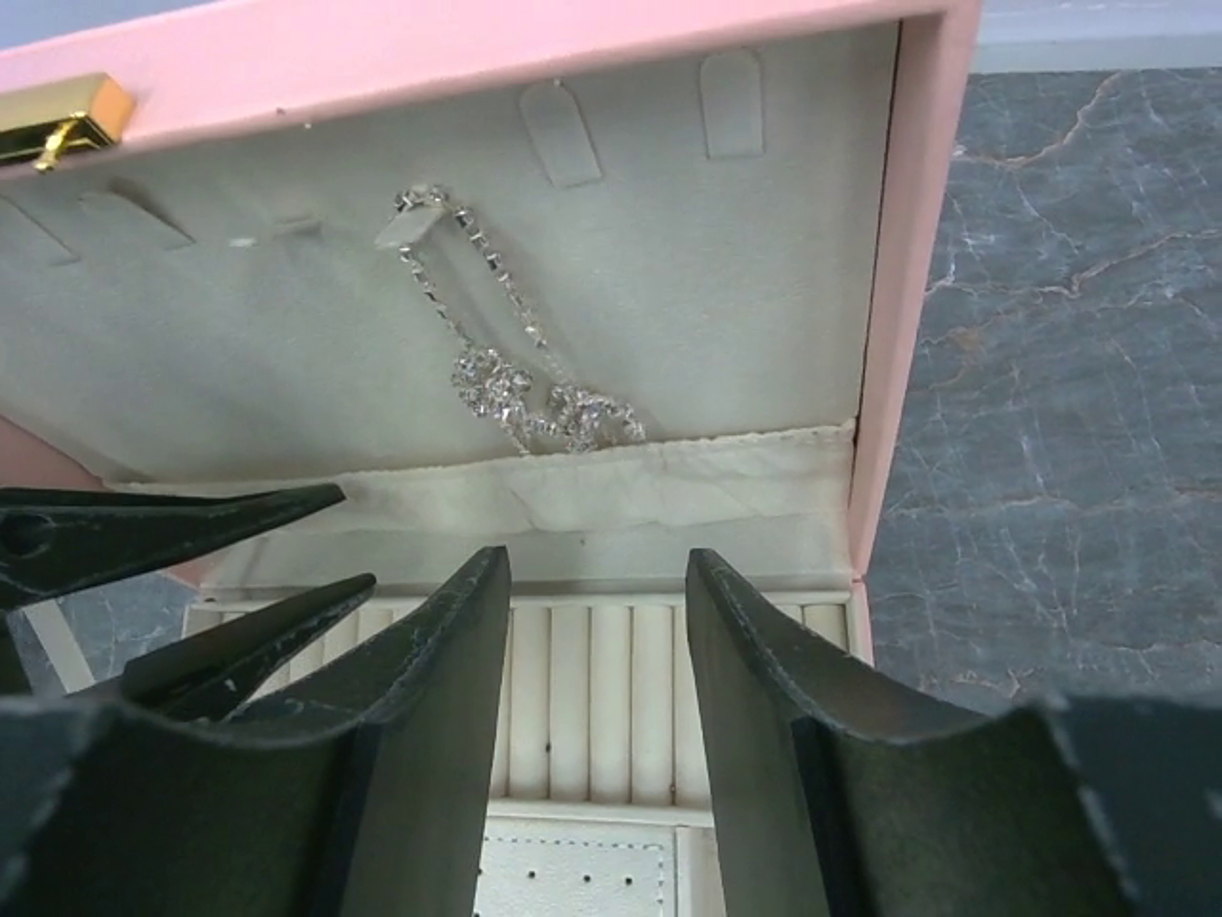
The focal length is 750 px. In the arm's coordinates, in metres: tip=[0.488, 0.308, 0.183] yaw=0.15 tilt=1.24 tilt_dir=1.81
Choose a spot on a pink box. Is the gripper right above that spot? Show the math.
Pink box: at (575, 46)
Where the gripper would land: (671, 629)
Offset right in the image ≈ 0.018 m, after correcting for the viewing angle (in raw pixels, the point is left of the landing spot)
Offset up in the image ≈ 0.040 m
Image right, in the arm's axes = (cos(yaw), sin(yaw)) = (cos(0.15), sin(0.15)) = (0.989, 0.149)
Image up, in the arm's axes = (-sin(yaw), cos(yaw)) = (-0.149, 0.989)
Move = offset right × image right + offset up × image up = 0.018 × (0.989, 0.149) + 0.040 × (-0.149, 0.989) = (0.012, 0.042) m
Goal = tip + move = (0.488, 0.308) + (0.012, 0.042) = (0.500, 0.350) m
Distance to move = √(0.012² + 0.042²) = 0.044 m
Lined up (within 0.02 m)? 0.044 ≥ 0.02, so no
